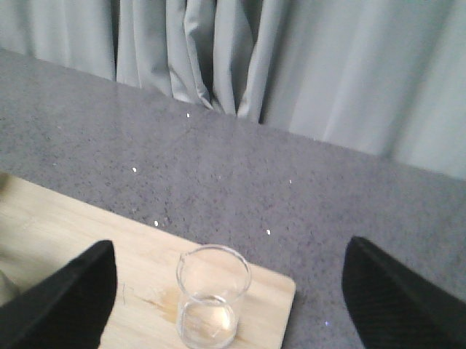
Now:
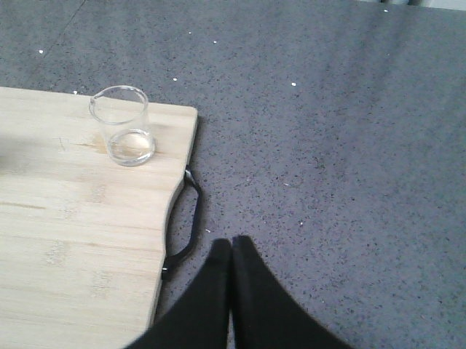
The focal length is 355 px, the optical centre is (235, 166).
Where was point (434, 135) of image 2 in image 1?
out of view
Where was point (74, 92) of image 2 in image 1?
[155, 224]
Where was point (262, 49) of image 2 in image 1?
[372, 218]
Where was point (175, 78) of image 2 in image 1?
[268, 231]
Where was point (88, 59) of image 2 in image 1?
[179, 189]
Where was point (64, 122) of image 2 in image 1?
[135, 263]
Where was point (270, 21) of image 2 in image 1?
[380, 187]
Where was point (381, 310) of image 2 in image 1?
out of view
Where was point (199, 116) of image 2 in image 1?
[294, 290]
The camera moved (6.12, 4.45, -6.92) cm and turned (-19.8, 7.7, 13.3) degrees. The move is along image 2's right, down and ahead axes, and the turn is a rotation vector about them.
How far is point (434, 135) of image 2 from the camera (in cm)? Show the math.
Same point in image 1: out of view, so can't triangulate
Depth by eye: about 41.6 cm
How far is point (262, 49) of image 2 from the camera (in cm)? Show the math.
Same point in image 1: (372, 218)
Lens distortion: small
Corrected for the turn = (372, 218) rotated by (19.8, -7.7, -13.3) degrees = (316, 68)
Parallax in x = 316 - 262 = 54 px
Pixels from centre = 316 - 235 = 81 px
Depth = (focal length * move right - pixels from centre * move ahead) / parallax = (355 * 6.12 - 81 * (-6.92)) / 54 = (2172.6 - (-560.52)) / 54 = 2733.12 / 54 = 50.6 cm
